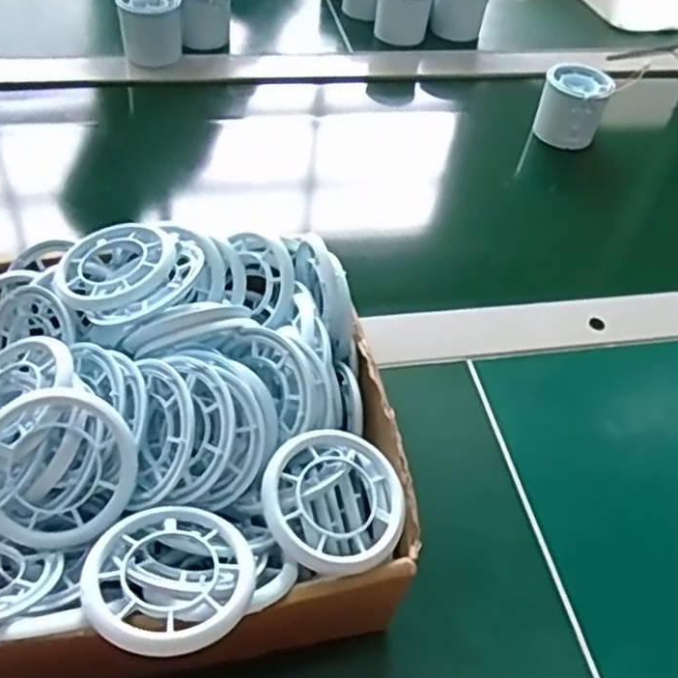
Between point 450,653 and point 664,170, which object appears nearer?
point 450,653

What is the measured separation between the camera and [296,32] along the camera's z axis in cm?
105.1

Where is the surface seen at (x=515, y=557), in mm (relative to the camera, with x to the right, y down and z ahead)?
(87, 108, 364)

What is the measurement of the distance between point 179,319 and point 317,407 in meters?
0.070

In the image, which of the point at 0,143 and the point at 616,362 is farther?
the point at 0,143

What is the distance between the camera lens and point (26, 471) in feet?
0.881

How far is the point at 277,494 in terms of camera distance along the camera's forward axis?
0.916 ft

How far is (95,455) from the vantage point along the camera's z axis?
0.273 meters

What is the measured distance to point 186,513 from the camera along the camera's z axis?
0.887 ft

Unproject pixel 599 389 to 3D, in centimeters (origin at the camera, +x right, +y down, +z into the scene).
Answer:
(16.0, 3.1, 44.9)

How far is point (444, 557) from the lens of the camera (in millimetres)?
361

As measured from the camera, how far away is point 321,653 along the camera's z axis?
327 millimetres

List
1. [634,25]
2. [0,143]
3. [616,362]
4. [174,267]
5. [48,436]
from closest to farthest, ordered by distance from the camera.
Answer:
[48,436]
[174,267]
[616,362]
[634,25]
[0,143]

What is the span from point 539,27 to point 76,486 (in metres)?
0.845

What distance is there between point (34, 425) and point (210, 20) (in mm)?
506

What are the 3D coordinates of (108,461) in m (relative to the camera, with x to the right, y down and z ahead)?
(-0.088, 0.047, 0.276)

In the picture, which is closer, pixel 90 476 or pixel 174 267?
pixel 90 476

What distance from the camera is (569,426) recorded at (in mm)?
434

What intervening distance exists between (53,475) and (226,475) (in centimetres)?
6.5

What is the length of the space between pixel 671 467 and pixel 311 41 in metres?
0.849

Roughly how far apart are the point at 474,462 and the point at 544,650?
0.098 m

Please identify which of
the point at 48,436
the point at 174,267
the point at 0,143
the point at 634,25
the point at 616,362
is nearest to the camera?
the point at 48,436

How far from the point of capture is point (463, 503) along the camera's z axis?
0.381m
